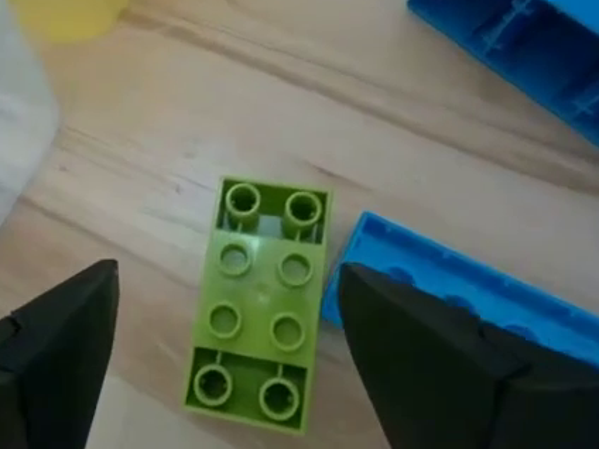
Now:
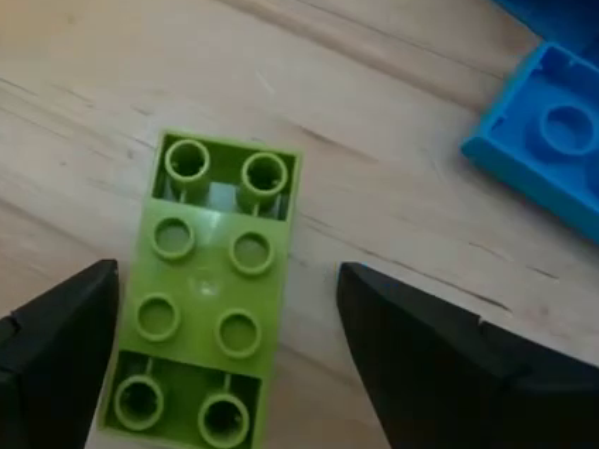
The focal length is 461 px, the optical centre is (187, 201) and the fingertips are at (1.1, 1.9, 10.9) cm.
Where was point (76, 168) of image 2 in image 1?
[135, 200]
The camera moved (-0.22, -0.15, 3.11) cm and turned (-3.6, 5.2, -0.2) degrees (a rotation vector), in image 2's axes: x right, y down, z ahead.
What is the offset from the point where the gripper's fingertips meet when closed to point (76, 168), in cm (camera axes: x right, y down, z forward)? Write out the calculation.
Match in image 1: (135, 200)
Lens distortion: small
Corrected for the turn = (135, 200) rotated by (3.6, -5.2, 0.2) degrees = (92, 170)
Disparity in x = 92 - 76 = 16 px
Pixels from centre = 92 - 187 = -95 px
Depth = (focal length × move right - pixels from centre × move ahead) / disparity = (461 × (-0.22) - (-95) × 3.11) / 16 = (-101.42 - (-295.45)) / 16 = 194.03 / 16 = 12.1 cm
Right of the camera = (x - centre x) × depth / focal length = (76 - 187) × 12.1 / 461 = -2.9 cm
Down from the camera = (y - centre y) × depth / focal length = (168 - 201) × 12.1 / 461 = -0.9 cm
Offset = (right, down, depth) - fingertips = (-2.9, -0.9, 12.1) - (1.1, 1.9, 10.9) = (-4.0, -2.8, 1.2) cm
If I closed now, would that point be between the fingertips? no
